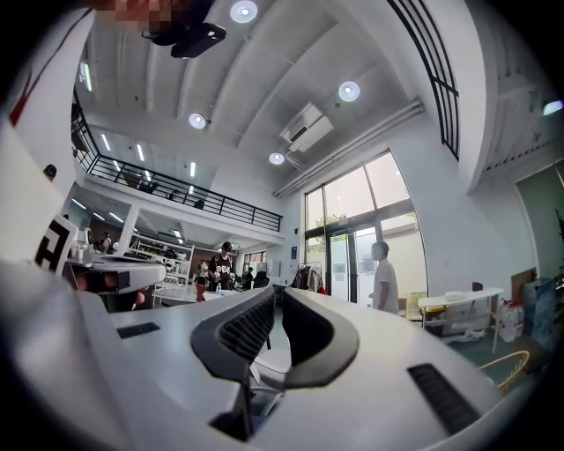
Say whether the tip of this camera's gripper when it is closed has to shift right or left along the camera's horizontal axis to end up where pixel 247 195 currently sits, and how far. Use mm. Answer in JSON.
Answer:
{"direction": "left", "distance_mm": 1526}

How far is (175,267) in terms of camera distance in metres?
3.442

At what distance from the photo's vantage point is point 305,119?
10.485ft

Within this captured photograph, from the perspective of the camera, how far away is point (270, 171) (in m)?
6.506

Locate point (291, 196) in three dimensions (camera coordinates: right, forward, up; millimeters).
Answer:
(408, 6055, 1259)

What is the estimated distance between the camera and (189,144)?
15.573 feet

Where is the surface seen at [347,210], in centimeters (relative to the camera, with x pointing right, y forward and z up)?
(205.2, 392.5, 44.0)

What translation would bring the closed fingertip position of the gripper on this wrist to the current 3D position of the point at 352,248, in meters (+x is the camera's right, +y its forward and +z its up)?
(2.018, 3.445, -0.665)

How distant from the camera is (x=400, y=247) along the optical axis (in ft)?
8.307

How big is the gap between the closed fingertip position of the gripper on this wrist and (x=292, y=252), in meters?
5.099

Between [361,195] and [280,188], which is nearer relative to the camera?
[361,195]

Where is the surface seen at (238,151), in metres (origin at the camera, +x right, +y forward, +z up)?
(-2.045, 5.566, 3.353)

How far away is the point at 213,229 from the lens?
4.410 metres

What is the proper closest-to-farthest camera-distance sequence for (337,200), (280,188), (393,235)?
(393,235)
(337,200)
(280,188)

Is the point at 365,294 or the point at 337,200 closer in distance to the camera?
the point at 365,294

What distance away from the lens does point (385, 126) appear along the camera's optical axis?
2643 mm

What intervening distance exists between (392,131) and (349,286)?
15.352 ft

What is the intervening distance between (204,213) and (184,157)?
372.6 cm

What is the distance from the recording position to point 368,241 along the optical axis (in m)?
3.211

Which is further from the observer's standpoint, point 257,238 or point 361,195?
point 257,238

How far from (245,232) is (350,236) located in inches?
143.47

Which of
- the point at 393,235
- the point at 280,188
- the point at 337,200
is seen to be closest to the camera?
the point at 393,235

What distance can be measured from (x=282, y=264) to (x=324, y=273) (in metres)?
1.919

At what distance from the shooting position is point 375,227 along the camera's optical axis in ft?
10.244

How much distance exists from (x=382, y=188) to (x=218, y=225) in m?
5.274

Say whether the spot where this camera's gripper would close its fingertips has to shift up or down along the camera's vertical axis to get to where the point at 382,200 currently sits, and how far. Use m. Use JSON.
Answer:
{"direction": "up", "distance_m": 0.695}

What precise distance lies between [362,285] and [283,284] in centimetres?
294.5
